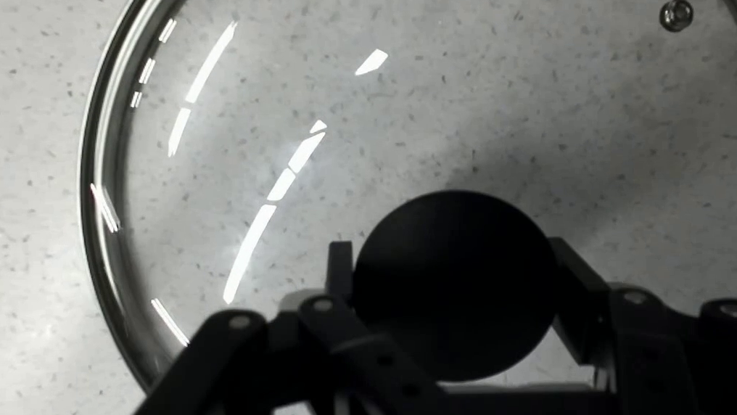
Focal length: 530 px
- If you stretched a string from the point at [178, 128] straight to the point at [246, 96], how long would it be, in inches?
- approx 1.2 inches
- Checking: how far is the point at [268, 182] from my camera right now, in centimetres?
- That's 21.2 centimetres.
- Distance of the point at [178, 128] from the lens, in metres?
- It's 0.208 metres away.
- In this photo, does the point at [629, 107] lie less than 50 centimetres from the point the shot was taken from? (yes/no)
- Yes.
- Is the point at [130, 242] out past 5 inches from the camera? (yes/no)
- Yes.
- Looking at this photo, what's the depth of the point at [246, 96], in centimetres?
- I'd say 20.4 centimetres.
